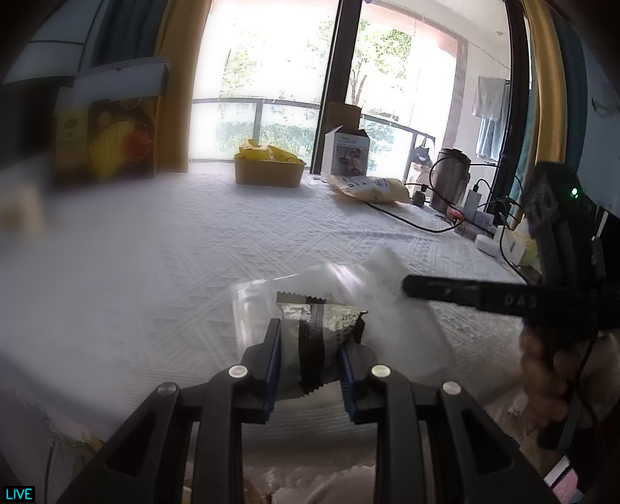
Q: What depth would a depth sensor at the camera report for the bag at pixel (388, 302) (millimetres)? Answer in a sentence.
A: The bag at pixel (388, 302) lies at roughly 179 millimetres from the camera.
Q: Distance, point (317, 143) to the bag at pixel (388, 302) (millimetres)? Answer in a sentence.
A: Measured point to point, point (317, 143) and the bag at pixel (388, 302) are 691 millimetres apart.
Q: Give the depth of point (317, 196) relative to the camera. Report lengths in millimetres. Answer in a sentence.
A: Seen from the camera, point (317, 196) lies at a depth of 474 millimetres.
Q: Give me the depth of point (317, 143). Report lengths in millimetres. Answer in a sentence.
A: Looking through the camera, point (317, 143) is about 719 millimetres away.
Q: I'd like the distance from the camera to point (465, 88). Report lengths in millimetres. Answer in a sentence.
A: The camera is separated from point (465, 88) by 1437 millimetres.
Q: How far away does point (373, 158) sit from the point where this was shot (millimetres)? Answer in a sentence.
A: The estimated depth of point (373, 158) from the camera is 2208 millimetres.
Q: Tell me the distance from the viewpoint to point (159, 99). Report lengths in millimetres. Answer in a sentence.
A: Point (159, 99) is at a depth of 389 millimetres.
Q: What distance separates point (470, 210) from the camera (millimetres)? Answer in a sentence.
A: From where the picture was taken, point (470, 210) is about 471 millimetres away.
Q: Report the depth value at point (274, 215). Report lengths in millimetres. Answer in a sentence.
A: From the look of it, point (274, 215) is 346 millimetres from the camera.
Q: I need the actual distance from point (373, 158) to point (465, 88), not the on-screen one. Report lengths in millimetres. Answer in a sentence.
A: The actual distance between point (373, 158) and point (465, 88) is close to 1301 millimetres.
